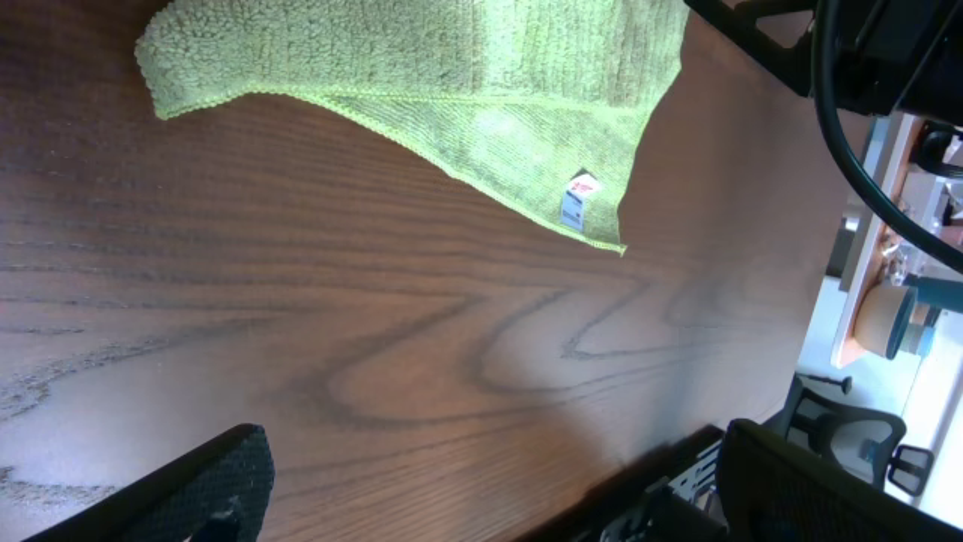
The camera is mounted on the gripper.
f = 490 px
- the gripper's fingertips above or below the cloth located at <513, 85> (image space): Below.
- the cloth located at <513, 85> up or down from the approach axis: Up.
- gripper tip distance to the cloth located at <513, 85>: 0.197 m.
